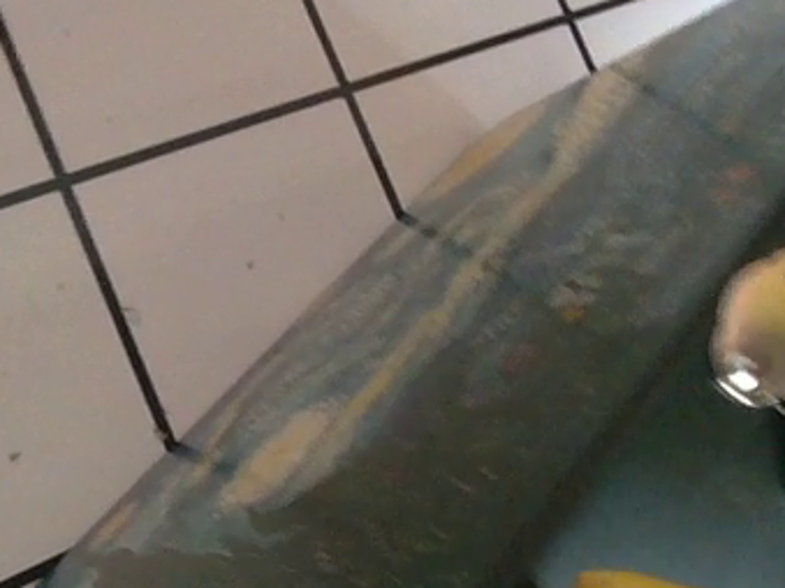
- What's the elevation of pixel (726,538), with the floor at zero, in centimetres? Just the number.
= 17.7
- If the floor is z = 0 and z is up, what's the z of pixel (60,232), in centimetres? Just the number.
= 0.0
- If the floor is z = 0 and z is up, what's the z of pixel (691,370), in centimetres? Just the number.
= 17.9
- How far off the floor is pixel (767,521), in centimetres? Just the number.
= 17.7
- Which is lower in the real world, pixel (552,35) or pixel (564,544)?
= pixel (552,35)
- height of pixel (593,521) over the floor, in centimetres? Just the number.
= 18.0
